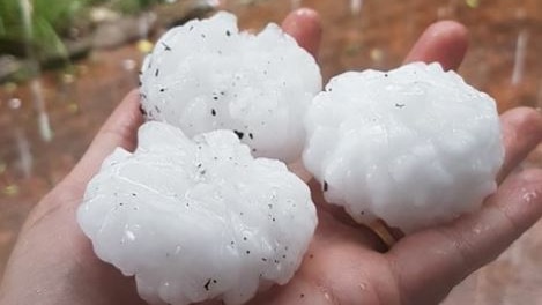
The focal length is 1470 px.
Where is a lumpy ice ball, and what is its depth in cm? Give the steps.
Position in the image: (405, 146)
Endpoints: (307, 136), (502, 153)
Size in pixels = √((502 - 307)² + (153 - 136)²) = 196 px
Physical size ≈ 6.0 cm
Depth = focal length · physical size / size in pixels = 1470 · 6.0 / 196 = 45.0 cm
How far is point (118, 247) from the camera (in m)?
0.420
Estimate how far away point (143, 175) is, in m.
0.432
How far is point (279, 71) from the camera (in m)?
0.484
